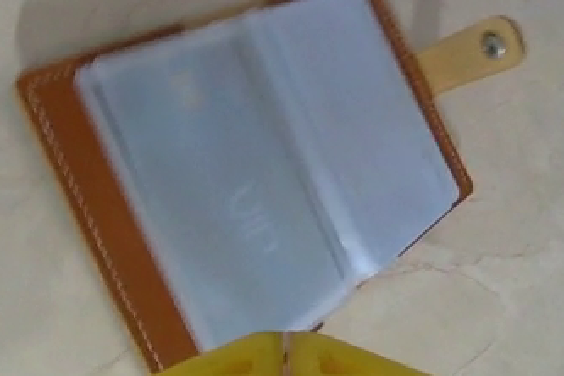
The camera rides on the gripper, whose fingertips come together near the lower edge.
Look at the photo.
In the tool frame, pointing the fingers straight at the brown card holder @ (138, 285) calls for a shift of 0.037 meters to the left and 0.041 meters down.
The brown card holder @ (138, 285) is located 0.087 meters from the end effector's fingertips.
